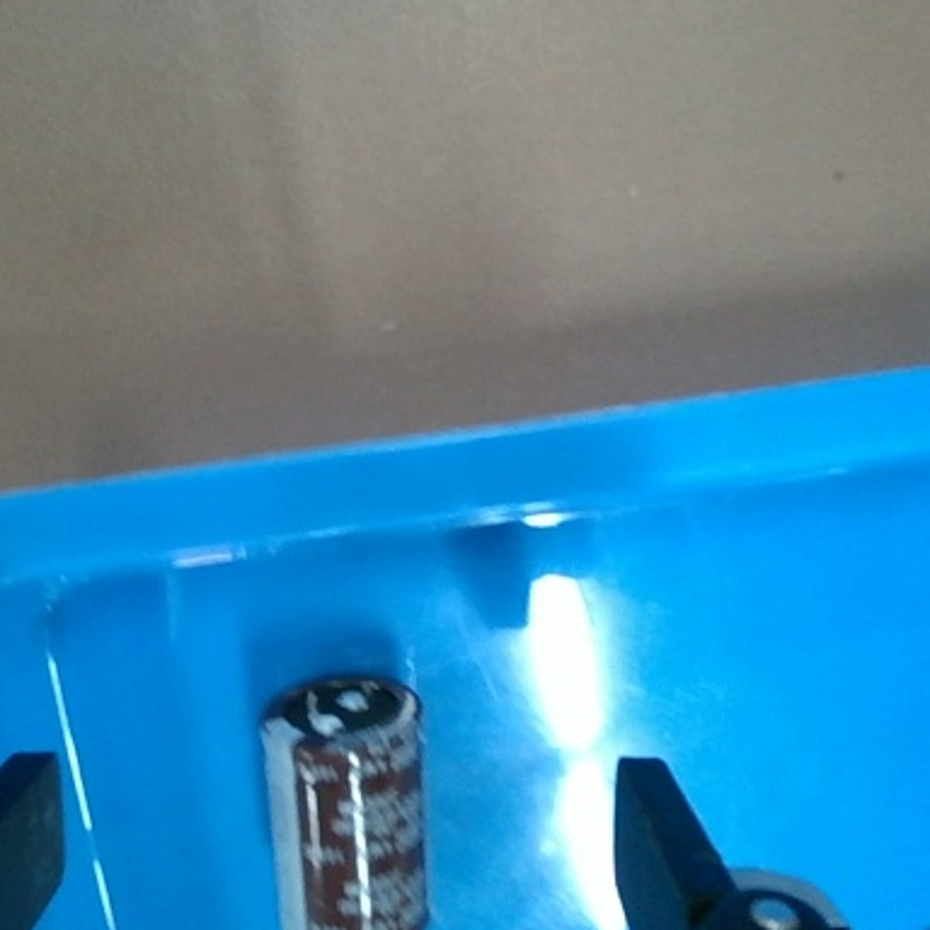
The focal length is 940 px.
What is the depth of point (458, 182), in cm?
17.3
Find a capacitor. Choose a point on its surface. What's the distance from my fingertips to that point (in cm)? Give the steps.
Where the fingertips would meet: pixel (338, 808), depth ~ 16.4 cm
Capacitor: pixel (337, 735), depth ~ 16.8 cm
Ahead = object depth - fingertip depth = 16.8 - 16.4 = 0.4 cm
Right of the fingertips ~ 0.0 cm
Down from the fingertips ~ -1.2 cm
Total distance = sqrt(ahead**2 + right**2 + down**2) = sqrt(0.4**2 + 0.0**2 + (-1.2)**2) = 1.3 cm
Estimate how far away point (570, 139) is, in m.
0.17
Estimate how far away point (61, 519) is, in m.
0.15
